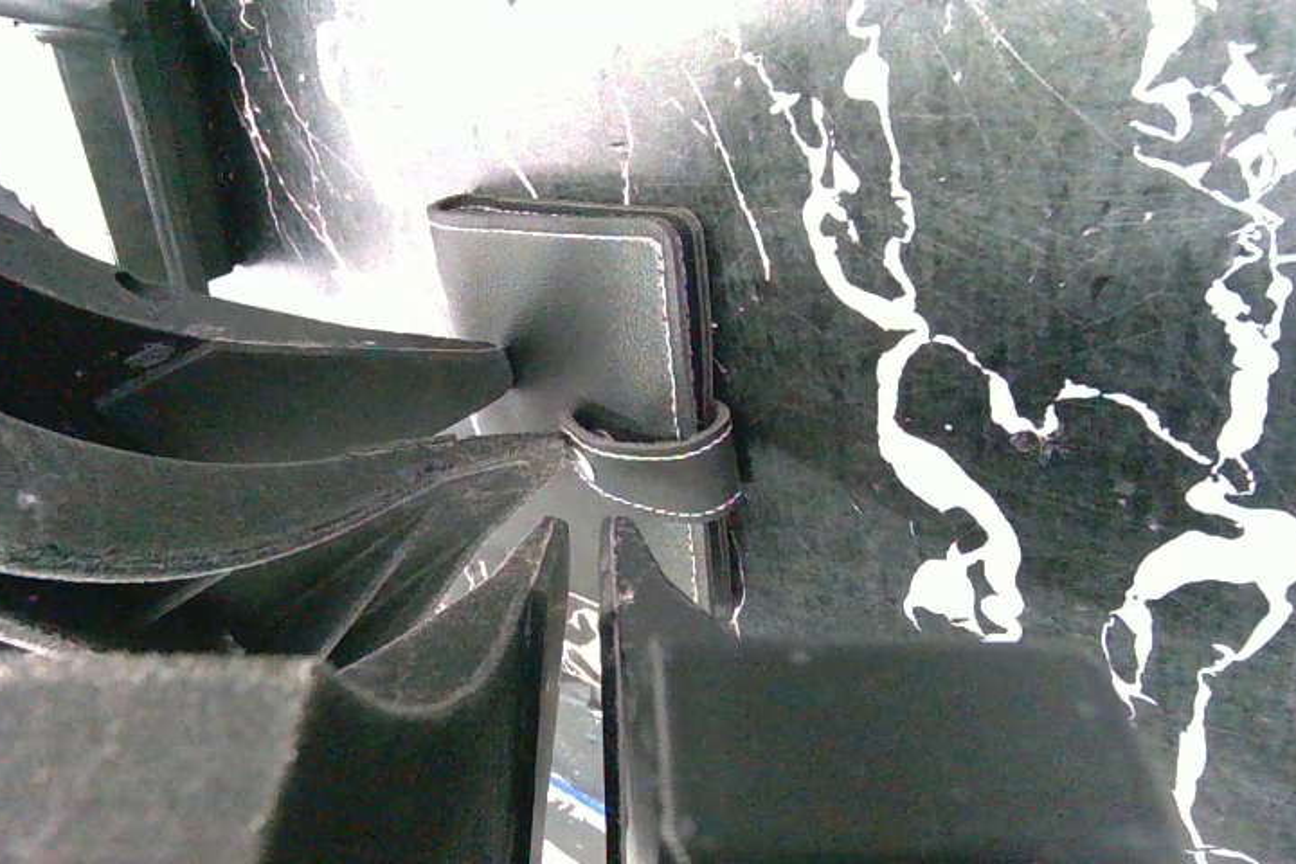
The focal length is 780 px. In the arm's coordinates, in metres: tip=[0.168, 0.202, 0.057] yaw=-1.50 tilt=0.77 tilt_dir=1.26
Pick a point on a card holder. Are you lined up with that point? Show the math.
Card holder: at (575, 306)
Going straight down, the gripper lands at: (669, 466)
Offset right in the image ≈ -0.030 m
Offset up in the image ≈ 0.027 m
Image right, in the arm's axes = (cos(yaw), sin(yaw)) = (cos(-1.50), sin(-1.50)) = (0.071, -0.997)
Image up, in the arm's axes = (-sin(yaw), cos(yaw)) = (0.997, 0.071)
Move = offset right × image right + offset up × image up = -0.030 × (0.071, -0.997) + 0.027 × (0.997, 0.071) = (0.025, 0.032) m
Goal = tip + move = (0.168, 0.202) + (0.025, 0.032) = (0.193, 0.234) m
Distance to move = √(0.025² + 0.032²) = 0.041 m
Lined up (within 0.02 m)? 0.041 ≥ 0.02, so no
